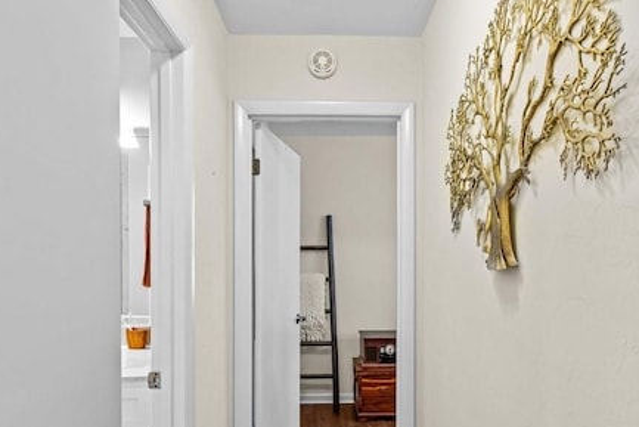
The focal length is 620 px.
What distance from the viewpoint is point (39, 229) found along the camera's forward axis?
75cm

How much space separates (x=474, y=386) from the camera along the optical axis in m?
1.81

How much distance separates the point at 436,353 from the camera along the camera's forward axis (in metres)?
2.49

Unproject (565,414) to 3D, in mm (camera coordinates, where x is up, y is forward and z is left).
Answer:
(-370, 1120, -455)

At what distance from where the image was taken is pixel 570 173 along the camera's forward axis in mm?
1113

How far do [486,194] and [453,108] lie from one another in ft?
1.83

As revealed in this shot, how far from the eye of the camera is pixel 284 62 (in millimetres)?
2918

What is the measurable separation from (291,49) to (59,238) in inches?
89.1

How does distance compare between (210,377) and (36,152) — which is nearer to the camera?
(36,152)

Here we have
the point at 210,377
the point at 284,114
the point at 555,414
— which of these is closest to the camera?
the point at 555,414

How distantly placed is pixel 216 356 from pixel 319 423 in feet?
7.14

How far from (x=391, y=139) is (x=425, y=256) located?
8.24 ft

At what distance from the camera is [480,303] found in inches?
69.3

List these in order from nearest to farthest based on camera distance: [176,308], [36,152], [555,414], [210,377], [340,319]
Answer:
[36,152]
[555,414]
[176,308]
[210,377]
[340,319]

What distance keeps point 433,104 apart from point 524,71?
4.04 ft

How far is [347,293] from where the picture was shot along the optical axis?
494 centimetres

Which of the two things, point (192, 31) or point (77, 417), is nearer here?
point (77, 417)

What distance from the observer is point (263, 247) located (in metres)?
3.09

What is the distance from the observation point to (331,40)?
2.93 m

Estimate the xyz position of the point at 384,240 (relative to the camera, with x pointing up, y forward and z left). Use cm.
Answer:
(-22, 498, -52)

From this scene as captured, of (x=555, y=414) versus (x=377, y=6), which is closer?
(x=555, y=414)

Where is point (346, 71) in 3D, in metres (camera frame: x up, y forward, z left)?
(0.66, 2.92, -0.12)

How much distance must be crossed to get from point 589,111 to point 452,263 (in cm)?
122
